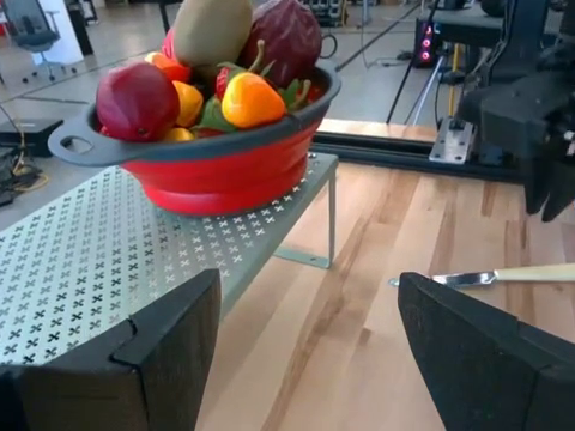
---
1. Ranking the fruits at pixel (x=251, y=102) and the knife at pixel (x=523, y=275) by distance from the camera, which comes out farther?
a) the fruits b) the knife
b)
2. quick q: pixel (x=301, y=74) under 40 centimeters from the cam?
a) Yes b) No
a)
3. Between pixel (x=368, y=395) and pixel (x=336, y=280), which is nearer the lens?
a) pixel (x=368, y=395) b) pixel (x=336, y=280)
a)
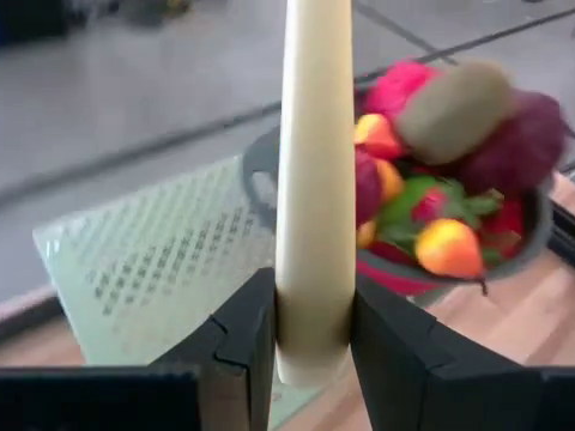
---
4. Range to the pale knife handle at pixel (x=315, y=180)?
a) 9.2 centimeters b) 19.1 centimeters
a)
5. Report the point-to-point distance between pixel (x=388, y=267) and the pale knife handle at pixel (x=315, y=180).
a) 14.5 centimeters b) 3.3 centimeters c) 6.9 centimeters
a)
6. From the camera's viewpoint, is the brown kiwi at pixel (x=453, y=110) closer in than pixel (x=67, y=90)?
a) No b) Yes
b)
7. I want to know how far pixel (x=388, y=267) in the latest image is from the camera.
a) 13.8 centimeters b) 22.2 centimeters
b)
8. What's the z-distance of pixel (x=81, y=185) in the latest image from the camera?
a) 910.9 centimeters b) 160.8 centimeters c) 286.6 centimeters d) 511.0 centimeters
b)
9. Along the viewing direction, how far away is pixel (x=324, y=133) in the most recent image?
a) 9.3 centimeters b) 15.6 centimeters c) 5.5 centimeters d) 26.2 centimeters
a)
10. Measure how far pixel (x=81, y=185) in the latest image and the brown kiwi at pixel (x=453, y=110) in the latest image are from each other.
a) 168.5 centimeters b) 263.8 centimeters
a)
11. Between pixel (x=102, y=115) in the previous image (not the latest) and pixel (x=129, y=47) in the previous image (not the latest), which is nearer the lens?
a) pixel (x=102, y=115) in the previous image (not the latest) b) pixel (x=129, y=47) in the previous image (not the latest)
a)
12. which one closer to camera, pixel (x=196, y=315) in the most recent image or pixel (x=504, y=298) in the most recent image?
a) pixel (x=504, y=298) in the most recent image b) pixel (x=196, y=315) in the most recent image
b)
